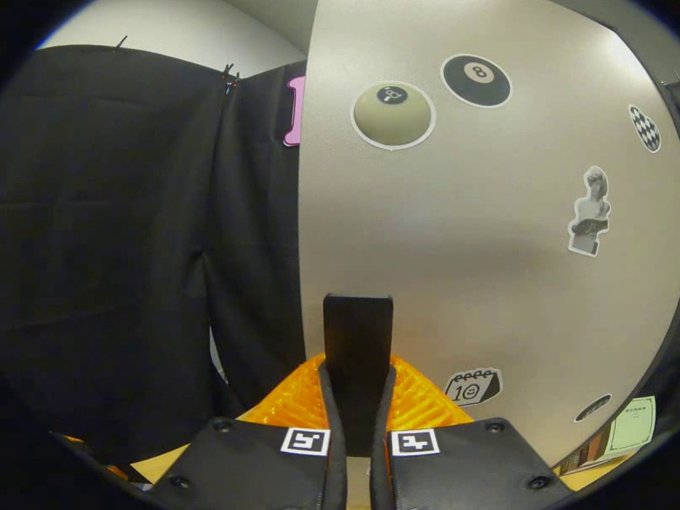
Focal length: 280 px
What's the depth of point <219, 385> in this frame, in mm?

981 mm

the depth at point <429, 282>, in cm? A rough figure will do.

14 cm

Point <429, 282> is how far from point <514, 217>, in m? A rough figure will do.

0.06 m

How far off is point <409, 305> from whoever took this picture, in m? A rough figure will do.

0.14 m

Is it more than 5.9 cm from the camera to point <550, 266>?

yes

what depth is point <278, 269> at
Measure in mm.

914 mm

